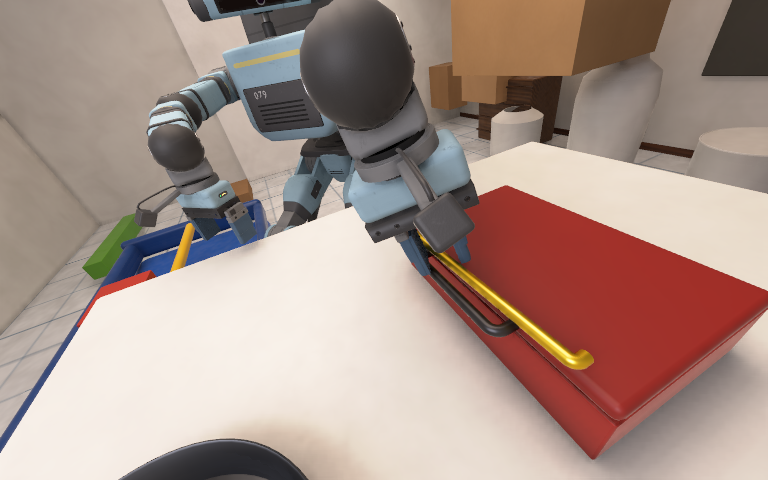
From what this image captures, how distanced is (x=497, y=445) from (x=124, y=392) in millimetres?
413

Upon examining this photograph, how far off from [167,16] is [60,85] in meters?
1.120

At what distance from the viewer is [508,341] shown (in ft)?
0.837

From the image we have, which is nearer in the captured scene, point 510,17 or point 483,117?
point 510,17

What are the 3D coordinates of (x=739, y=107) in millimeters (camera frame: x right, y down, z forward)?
(2309, -860, 1810)

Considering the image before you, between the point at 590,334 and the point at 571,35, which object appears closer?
the point at 590,334

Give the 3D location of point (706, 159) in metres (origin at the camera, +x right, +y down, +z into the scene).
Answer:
(1.741, -0.435, 1.504)

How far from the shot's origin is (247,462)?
9.11 inches

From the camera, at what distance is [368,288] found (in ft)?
1.321

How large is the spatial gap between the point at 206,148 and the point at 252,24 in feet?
8.579

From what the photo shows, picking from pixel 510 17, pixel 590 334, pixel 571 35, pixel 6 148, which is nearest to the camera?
pixel 590 334

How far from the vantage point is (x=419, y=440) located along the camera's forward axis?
0.787 feet

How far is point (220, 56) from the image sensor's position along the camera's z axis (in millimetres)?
2781

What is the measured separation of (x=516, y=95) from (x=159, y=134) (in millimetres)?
2975

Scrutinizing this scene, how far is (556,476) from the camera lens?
20.7 centimetres

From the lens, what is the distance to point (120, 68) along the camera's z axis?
2578 millimetres

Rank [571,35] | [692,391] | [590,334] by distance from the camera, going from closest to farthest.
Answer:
[590,334] < [692,391] < [571,35]

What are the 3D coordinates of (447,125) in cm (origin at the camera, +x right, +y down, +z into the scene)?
(91.0, -164.1, 399.3)

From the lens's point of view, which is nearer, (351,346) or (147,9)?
(351,346)

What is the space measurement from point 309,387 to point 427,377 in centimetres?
12.5

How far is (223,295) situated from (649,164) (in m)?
2.924

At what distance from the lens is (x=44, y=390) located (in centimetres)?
35.2

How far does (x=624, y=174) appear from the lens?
539 millimetres
